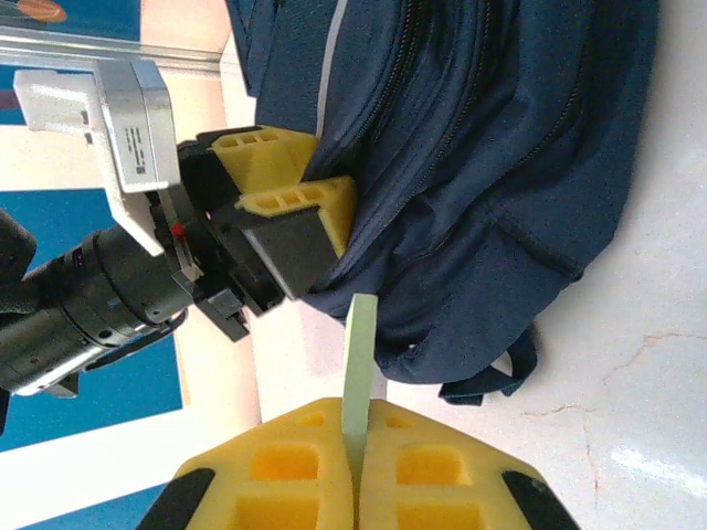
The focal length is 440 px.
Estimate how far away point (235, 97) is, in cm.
72.0
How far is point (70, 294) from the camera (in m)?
0.206
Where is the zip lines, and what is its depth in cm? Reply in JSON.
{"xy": [405, 49], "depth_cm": 15.7}
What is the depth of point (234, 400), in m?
0.835
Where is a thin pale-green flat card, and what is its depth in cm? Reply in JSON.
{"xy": [356, 364], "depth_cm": 7.7}
